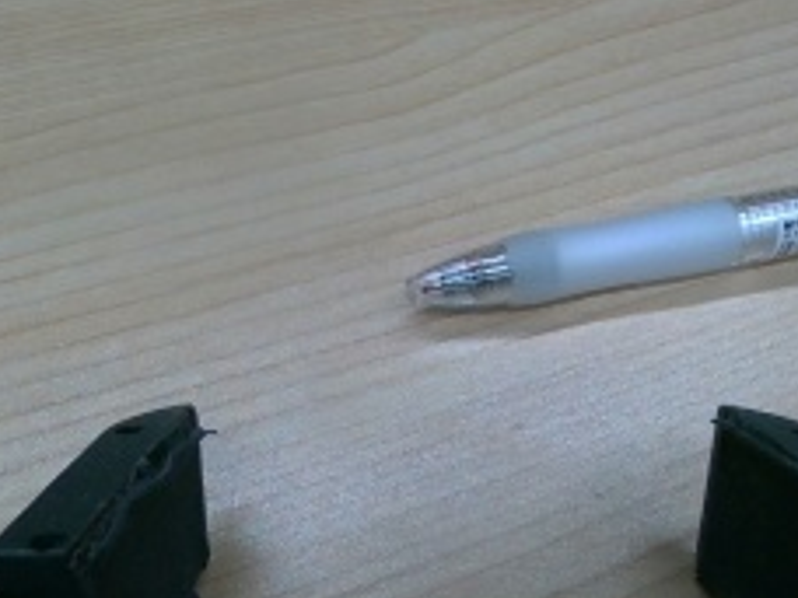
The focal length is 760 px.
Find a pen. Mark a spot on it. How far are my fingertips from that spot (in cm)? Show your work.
Where the fingertips would meet: at (446, 463), depth ≈ 11.4 cm
Pen: at (764, 229), depth ≈ 12.6 cm
Forward = object depth − fingertip depth = 12.6 − 11.4 = 1.2 cm
Right of the fingertips ≈ 5.4 cm
Down from the fingertips ≈ -3.8 cm
Total distance = √(forward² + right² + down²) = √(1.2² + 5.4² + (-3.8)²) = 6.7 cm
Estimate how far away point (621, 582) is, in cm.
10.6
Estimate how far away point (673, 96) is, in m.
0.155
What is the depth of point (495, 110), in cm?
15.3
